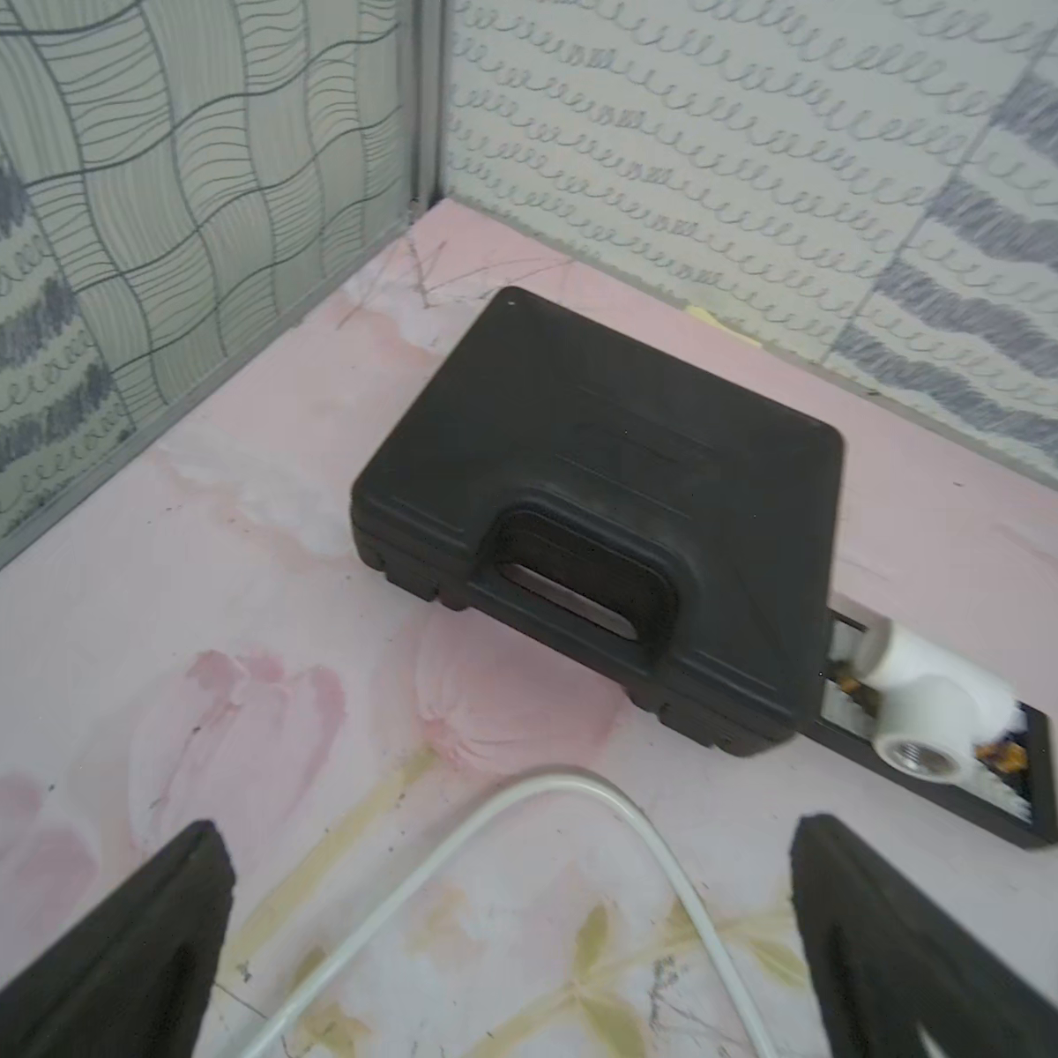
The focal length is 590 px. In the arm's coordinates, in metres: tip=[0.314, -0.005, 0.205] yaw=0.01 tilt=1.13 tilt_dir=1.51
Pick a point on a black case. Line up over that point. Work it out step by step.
Black case: at (602, 478)
Spot straight below the gripper: (443, 941)
Gap right in the picture ~ 0.064 m
Gap up in the picture ~ 0.177 m
Picture right, in the arm's axes = (cos(yaw), sin(yaw)) = (cos(0.01), sin(0.01)) = (1.000, 0.010)
Picture up, in the arm's axes = (-sin(yaw), cos(yaw)) = (-0.010, 1.000)
Move = gap right * picture right + gap up * picture up = 0.064 * (1.000, 0.010) + 0.177 * (-0.010, 1.000) = (0.062, 0.178) m
Goal = tip + move = (0.314, -0.005) + (0.062, 0.178) = (0.376, 0.173) m
Distance to move = sqrt(0.062**2 + 0.178**2) = 0.188 m
Lined up before moving (within 0.02 m)? 0.188 >= 0.02, so no
